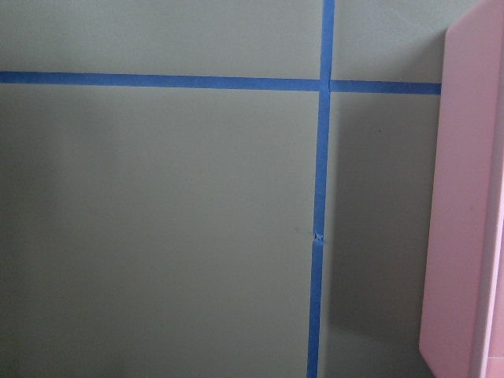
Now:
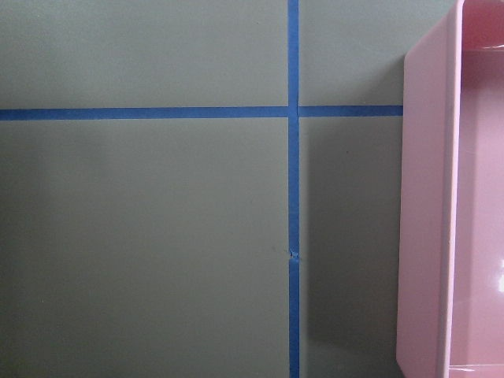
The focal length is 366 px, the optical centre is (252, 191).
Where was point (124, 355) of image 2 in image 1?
[137, 334]
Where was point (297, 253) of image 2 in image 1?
[321, 236]
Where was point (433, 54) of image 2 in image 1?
[485, 26]
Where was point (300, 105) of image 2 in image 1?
[332, 78]
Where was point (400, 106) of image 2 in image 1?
[438, 84]
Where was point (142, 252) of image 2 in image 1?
[159, 228]
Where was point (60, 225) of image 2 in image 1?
[74, 197]
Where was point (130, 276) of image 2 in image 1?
[146, 253]
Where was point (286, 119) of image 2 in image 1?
[317, 93]
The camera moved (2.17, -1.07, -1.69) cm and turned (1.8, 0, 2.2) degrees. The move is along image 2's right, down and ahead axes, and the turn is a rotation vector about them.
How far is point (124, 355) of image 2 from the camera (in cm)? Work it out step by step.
In image 1: (137, 334)
Lens distortion: small
Without the rotation = (137, 334) rotated by (-1.8, 0, -2.2) degrees = (141, 352)
Parallax in x = 141 - 124 = 17 px
Pixels from centre = 141 - 252 = -111 px
Depth = (focal length × move right - pixels from centre × move ahead) / parallax = (366 × 2.17 - (-111) × (-1.69)) / 17 = (794.22 - 187.59) / 17 = 606.63 / 17 = 35.7 cm
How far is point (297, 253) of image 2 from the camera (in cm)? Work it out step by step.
In image 1: (321, 236)
Lens distortion: small
Without the rotation = (321, 236) rotated by (-1.8, 0, -2.2) degrees = (323, 245)
Parallax in x = 323 - 297 = 26 px
Pixels from centre = 323 - 252 = 71 px
Depth = (focal length × move right - pixels from centre × move ahead) / parallax = (366 × 2.17 - 71 × (-1.69)) / 26 = (794.22 - (-119.99)) / 26 = 914.21 / 26 = 35.2 cm
